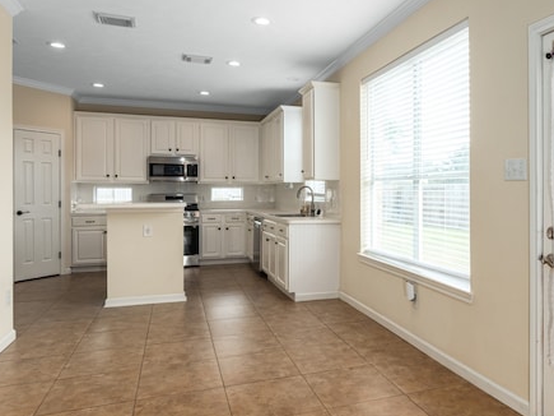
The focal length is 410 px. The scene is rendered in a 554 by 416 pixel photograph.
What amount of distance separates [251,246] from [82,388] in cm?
435

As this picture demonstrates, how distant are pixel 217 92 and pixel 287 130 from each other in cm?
138

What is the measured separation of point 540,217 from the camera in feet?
6.75

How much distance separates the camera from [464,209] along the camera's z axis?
2.75 m

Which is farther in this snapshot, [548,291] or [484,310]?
[484,310]

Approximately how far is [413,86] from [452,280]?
5.23ft

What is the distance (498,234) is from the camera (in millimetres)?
2353

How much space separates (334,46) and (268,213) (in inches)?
104

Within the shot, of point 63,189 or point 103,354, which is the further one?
point 63,189

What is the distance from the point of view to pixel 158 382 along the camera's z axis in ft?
8.92

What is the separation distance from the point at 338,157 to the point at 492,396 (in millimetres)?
2997

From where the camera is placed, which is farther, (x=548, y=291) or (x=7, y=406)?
(x=7, y=406)

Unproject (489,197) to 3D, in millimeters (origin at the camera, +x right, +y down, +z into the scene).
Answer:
(1302, -67, 2423)

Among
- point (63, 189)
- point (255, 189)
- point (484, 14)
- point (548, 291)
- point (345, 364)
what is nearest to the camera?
point (548, 291)

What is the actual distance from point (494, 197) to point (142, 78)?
482 centimetres

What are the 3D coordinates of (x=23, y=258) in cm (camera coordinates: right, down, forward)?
(-341, 68, 582)

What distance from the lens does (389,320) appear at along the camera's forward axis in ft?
11.8

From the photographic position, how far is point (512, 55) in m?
2.23

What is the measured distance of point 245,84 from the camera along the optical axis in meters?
5.89

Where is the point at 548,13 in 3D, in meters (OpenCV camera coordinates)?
(1.38, -0.99, 1.99)

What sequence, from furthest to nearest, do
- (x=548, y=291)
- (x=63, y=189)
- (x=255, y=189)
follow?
(x=255, y=189), (x=63, y=189), (x=548, y=291)

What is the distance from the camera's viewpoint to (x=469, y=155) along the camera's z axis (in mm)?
2626

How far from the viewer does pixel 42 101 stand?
6066mm
